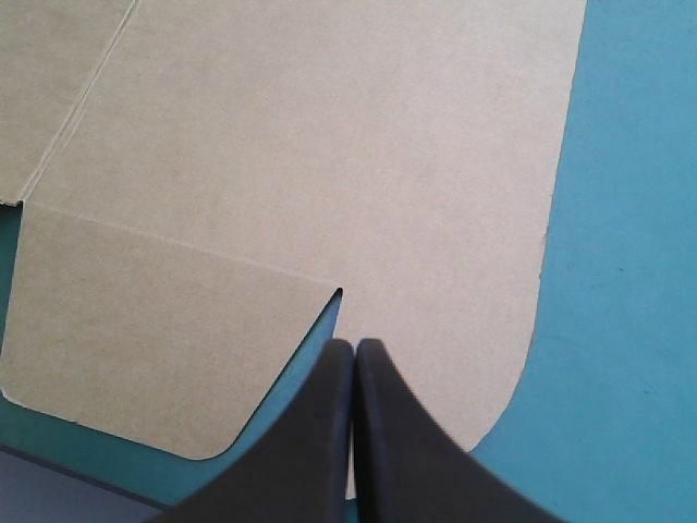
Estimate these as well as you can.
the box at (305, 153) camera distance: 31 centimeters
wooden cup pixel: No wooden cup in this image
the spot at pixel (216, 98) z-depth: 32 centimeters
